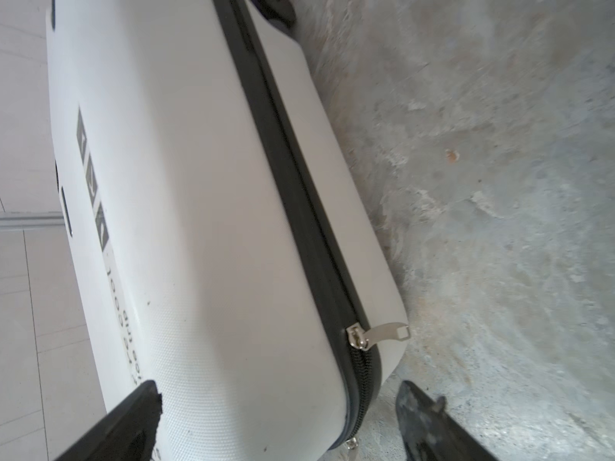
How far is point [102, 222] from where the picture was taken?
around 13.6 cm

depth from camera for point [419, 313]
around 24.4 cm

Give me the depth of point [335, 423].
around 14.2 cm

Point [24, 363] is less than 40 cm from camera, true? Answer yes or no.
no

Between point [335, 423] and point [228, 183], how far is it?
around 13.8 cm

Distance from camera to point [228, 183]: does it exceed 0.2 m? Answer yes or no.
no

